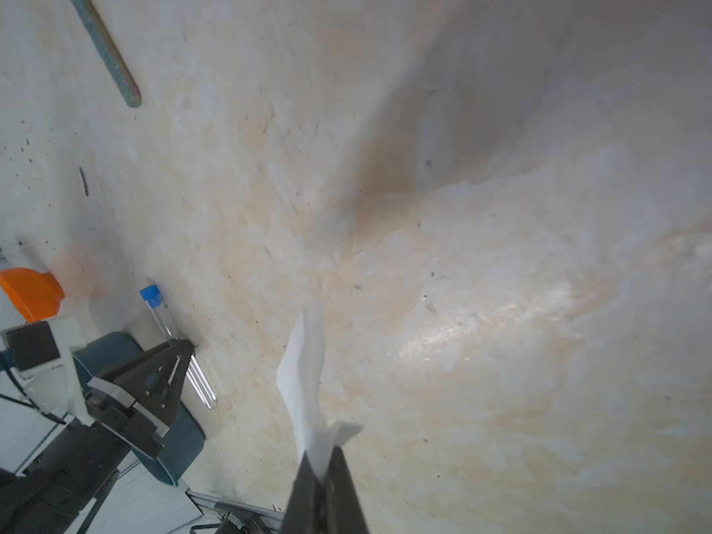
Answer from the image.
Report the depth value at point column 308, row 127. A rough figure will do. 14 centimetres
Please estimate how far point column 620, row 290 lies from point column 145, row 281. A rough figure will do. 37 centimetres
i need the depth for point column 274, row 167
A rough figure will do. 16 centimetres
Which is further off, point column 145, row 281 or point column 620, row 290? point column 145, row 281
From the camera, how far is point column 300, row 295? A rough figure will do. 20 centimetres
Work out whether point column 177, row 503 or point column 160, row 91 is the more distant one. point column 177, row 503
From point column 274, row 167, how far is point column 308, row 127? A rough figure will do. 3 centimetres
